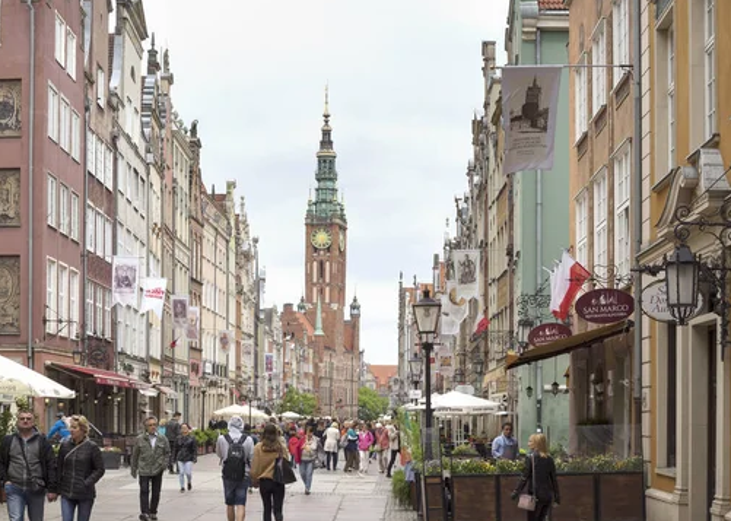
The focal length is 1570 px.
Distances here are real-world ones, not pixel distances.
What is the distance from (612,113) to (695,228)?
8410 millimetres

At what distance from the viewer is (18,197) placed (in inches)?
1735

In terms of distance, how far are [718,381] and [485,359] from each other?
47193mm

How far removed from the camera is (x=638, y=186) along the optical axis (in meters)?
21.6

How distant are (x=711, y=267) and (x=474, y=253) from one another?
32072 mm

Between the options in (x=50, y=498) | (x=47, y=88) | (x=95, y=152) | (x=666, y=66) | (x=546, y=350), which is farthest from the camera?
(x=95, y=152)

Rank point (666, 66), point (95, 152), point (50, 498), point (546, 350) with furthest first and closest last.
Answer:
point (95, 152) > point (546, 350) > point (666, 66) > point (50, 498)

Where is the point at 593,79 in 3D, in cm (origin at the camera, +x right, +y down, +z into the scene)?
(412, -327, 2850)

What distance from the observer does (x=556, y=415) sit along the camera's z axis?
43.9m

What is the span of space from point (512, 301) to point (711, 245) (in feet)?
114

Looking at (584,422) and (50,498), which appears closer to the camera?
(50,498)

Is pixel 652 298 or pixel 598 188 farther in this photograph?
pixel 598 188

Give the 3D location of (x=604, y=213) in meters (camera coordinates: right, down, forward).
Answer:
(4.18, -0.81, 27.45)

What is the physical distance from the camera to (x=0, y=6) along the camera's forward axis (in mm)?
44565

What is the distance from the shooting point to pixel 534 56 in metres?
44.5

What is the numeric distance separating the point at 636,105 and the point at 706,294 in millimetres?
5100

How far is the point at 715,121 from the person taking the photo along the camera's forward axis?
17237 millimetres

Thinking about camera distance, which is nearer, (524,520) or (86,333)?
(524,520)

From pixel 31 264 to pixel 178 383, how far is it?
32.5m

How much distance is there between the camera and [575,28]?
100ft

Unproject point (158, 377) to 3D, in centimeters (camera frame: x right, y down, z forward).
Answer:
(-911, 513, 6875)

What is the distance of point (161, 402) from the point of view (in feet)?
229

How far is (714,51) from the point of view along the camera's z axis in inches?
682
